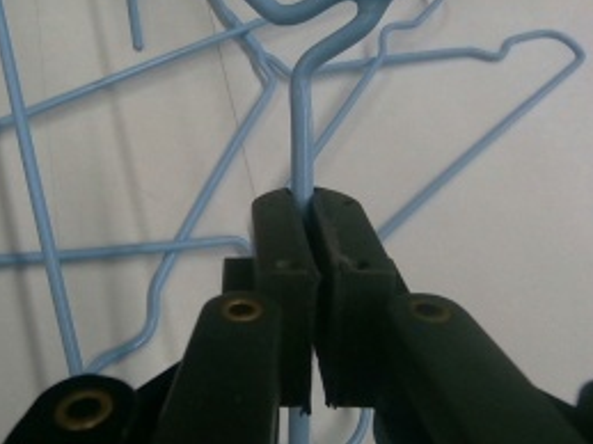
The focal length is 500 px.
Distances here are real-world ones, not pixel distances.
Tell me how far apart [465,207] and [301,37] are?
0.132 meters

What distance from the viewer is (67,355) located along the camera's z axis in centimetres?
19.4

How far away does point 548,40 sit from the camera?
0.344m

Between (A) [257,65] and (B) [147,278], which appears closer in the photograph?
(B) [147,278]

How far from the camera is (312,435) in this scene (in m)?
0.212

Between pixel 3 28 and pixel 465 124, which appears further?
pixel 465 124

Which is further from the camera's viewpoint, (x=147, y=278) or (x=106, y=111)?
(x=106, y=111)

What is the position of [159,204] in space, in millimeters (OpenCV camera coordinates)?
(-64, -8, 227)

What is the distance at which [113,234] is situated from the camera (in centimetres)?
21.6

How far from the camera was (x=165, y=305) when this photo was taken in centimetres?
21.2

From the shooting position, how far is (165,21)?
0.862 feet

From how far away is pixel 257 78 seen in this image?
267 millimetres

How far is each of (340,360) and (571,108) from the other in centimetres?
31.6

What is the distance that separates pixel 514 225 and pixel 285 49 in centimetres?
15.9

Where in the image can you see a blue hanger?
(298, 129)

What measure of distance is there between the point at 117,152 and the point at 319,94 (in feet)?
0.371

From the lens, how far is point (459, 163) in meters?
0.284

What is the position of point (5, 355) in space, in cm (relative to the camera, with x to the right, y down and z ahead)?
(-11.4, 5.3, 18.8)
